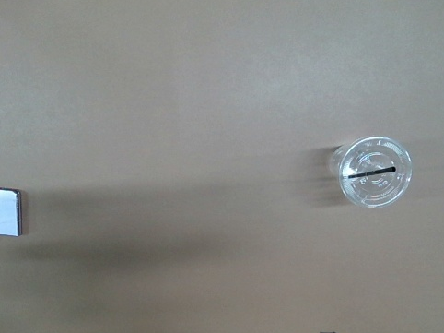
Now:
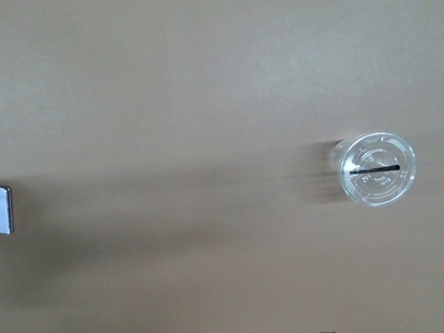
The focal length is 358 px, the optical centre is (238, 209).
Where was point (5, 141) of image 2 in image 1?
[15, 146]
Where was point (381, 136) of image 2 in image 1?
[378, 140]
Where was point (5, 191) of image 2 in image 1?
[14, 194]
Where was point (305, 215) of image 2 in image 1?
[305, 218]
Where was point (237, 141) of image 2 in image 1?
[239, 147]
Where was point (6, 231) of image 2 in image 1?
[15, 234]
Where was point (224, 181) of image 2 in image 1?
[227, 185]
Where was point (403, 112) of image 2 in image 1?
[399, 118]
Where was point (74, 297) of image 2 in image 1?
[79, 299]
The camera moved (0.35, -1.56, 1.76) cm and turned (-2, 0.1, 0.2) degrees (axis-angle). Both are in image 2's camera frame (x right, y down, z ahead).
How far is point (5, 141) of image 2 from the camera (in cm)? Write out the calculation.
In image 1: (15, 146)
Lens distortion: small
Corrected for the turn = (15, 146) rotated by (2, -0.1, -0.2) degrees = (12, 134)
Parallax in x = 12 - 5 = 7 px, too small to triangulate
Estimated depth: about 60.4 cm
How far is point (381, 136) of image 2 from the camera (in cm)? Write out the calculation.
In image 1: (378, 140)
Lens distortion: small
Corrected for the turn = (378, 140) rotated by (2, -0.1, -0.2) degrees = (378, 127)
Parallax in y = 127 - 136 = -9 px, too small to triangulate
Estimated depth: about 45.1 cm
